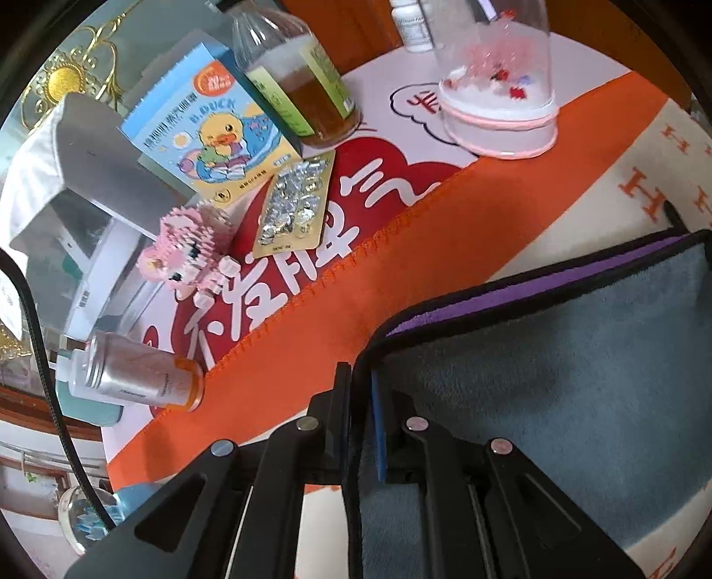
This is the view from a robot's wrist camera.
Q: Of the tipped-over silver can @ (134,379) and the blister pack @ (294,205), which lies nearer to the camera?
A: tipped-over silver can
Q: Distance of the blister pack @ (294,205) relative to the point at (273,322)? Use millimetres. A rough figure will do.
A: 106
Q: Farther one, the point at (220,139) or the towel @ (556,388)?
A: point at (220,139)
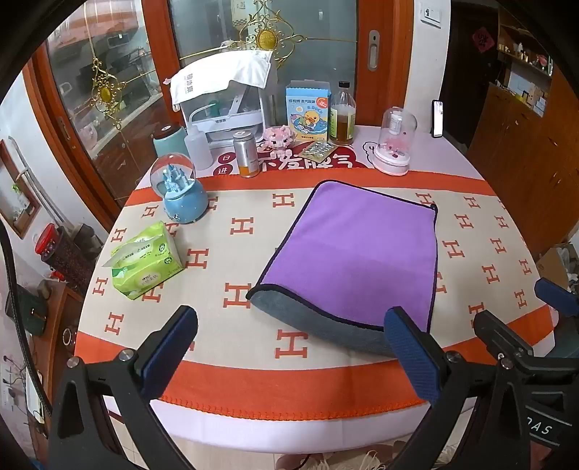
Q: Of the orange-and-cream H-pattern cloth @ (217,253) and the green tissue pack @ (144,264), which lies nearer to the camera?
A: green tissue pack
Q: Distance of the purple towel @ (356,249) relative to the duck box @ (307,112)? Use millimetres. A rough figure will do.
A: 437
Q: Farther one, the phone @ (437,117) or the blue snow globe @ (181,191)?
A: phone
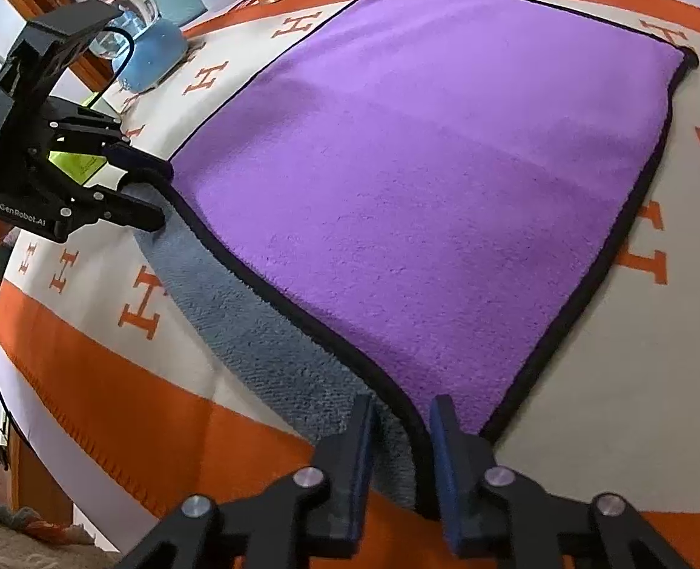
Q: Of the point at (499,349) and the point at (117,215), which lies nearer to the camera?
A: point at (499,349)
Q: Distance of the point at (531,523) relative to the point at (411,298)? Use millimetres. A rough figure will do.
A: 108
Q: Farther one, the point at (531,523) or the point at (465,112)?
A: point at (465,112)
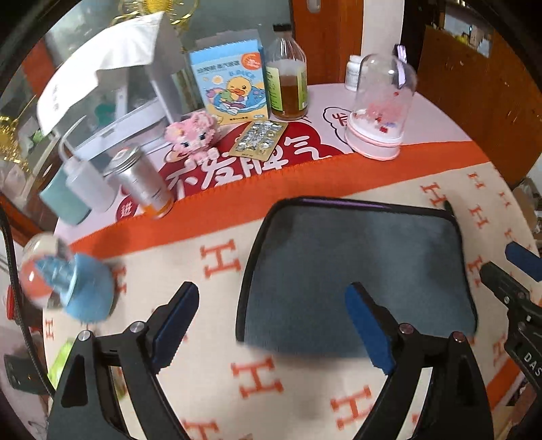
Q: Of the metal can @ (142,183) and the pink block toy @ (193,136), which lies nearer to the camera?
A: metal can
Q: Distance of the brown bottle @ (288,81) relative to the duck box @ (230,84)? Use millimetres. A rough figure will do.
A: 104
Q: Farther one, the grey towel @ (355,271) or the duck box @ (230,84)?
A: duck box
